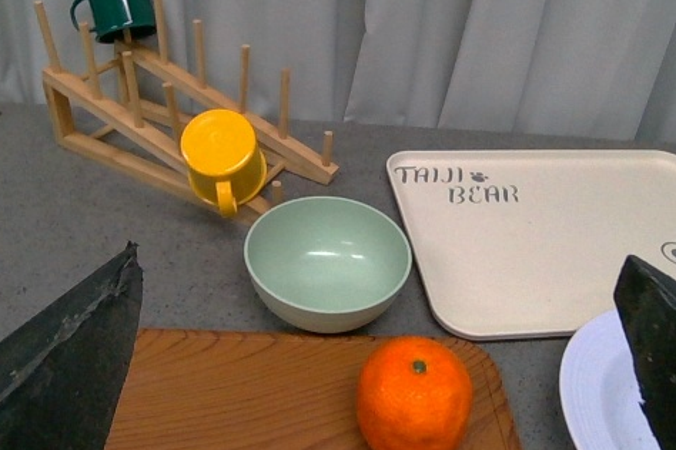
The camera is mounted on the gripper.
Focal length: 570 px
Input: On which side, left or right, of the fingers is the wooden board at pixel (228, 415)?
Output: Left.
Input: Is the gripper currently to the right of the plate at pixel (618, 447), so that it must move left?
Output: No.
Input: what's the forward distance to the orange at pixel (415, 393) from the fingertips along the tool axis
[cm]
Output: 14.2 cm.
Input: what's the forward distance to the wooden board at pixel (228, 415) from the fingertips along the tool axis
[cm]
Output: 16.9 cm.
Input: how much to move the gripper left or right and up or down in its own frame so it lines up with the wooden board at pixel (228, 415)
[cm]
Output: 7.2 cm to the left and 26.8 cm down.
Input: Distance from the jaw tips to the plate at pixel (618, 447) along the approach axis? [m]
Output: 0.144 m.
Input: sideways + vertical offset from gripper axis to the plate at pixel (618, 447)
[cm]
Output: 18.0 cm to the right and 26.9 cm down.
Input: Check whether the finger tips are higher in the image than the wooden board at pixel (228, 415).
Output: Yes.
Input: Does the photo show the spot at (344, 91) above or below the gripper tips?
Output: Above.
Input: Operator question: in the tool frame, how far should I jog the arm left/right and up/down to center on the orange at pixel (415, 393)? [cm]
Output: 4.5 cm to the right and 21.3 cm down.
